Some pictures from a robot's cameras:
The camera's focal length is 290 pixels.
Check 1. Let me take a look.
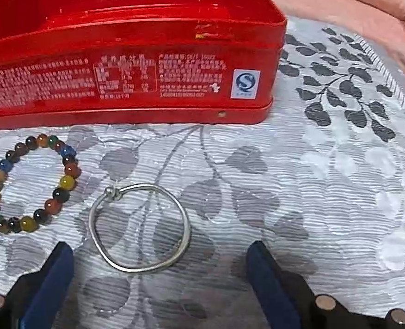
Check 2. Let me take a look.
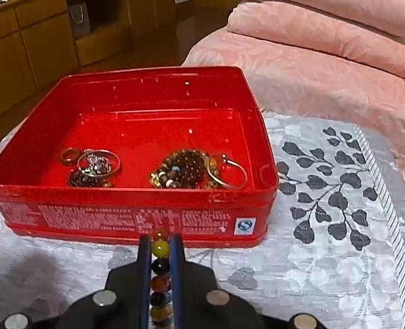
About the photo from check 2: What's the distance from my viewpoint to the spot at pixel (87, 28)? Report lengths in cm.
169.6 cm
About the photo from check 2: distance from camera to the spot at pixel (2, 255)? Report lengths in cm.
20.9 cm
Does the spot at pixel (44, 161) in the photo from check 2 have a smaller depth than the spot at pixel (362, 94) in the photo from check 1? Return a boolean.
false
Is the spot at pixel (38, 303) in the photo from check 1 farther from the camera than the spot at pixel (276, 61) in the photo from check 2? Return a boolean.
false
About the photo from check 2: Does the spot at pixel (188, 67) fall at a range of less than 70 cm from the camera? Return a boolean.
true
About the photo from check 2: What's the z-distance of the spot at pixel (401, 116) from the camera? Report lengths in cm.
57.4 cm
